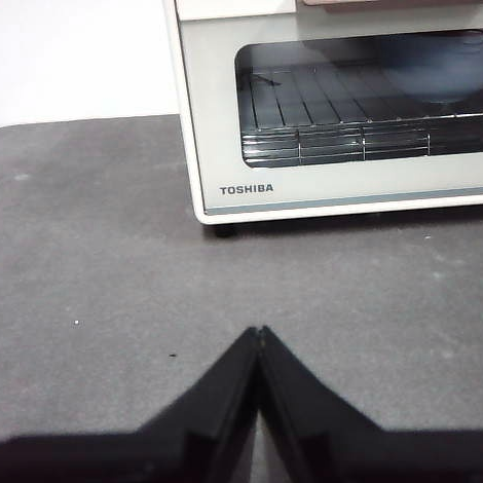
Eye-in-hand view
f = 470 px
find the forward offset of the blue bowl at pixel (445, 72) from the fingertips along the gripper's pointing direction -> Around 233 millimetres.
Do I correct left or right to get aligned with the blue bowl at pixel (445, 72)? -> Right.
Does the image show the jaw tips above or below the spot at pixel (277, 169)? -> Below.
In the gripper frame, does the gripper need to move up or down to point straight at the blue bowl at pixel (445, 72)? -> Up.
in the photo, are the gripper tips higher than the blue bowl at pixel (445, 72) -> No.
